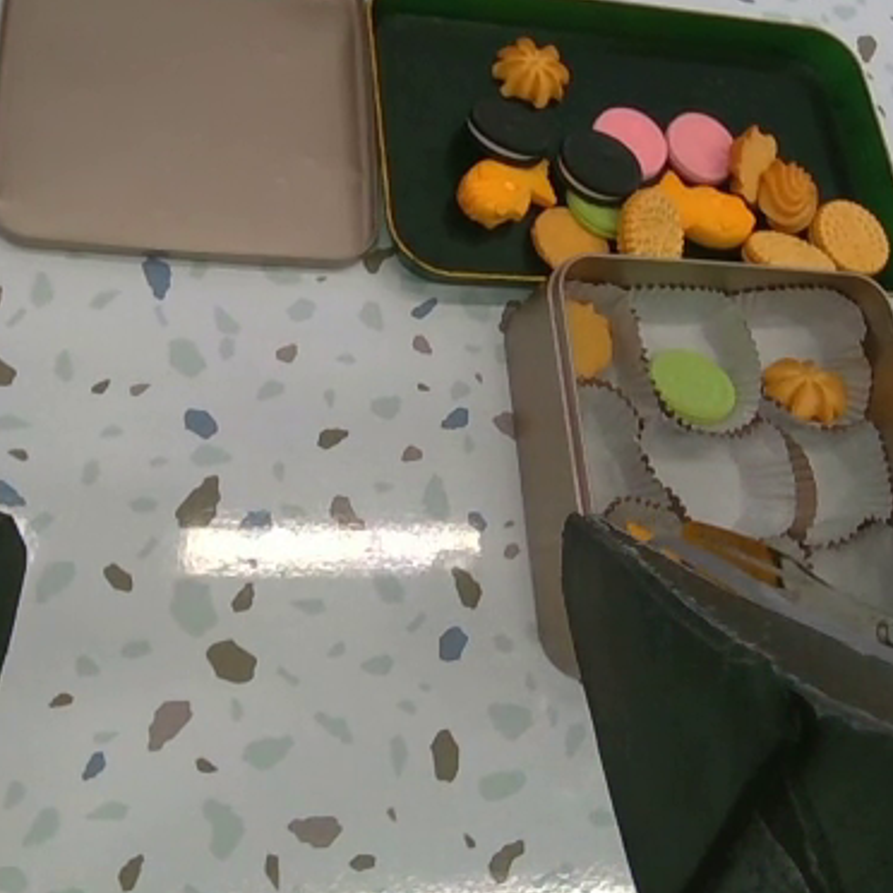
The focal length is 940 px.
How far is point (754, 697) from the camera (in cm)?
8.2
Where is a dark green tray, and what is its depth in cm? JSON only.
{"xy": [786, 78], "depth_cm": 57.8}
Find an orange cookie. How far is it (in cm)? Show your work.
Position in the image: (843, 229)
Opposite edges: (820, 206), (882, 267)
Span in pixels = √((882 - 820)² + (267 - 206)²) = 87 px
Physical span ≈ 4.8 cm
Distance from the camera = focal length × physical span / span in pixels = 940 × 4.8 / 87 = 51.9 cm
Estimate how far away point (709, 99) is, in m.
0.555
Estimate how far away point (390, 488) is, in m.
0.425
